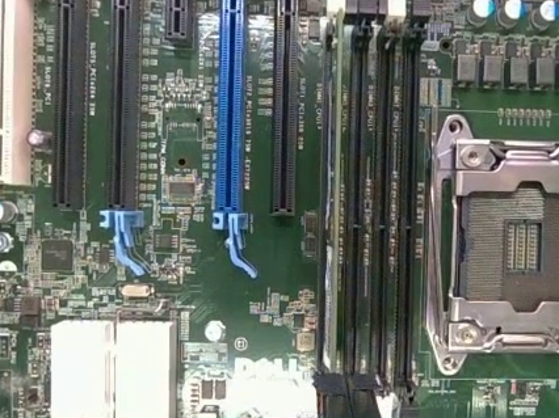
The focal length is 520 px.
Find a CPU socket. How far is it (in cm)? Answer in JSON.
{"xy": [525, 248], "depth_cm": 20.5}
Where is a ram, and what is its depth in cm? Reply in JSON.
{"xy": [330, 197], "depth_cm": 20.3}
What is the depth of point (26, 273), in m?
0.200
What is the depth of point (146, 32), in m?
0.200
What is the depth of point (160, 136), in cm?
20.1
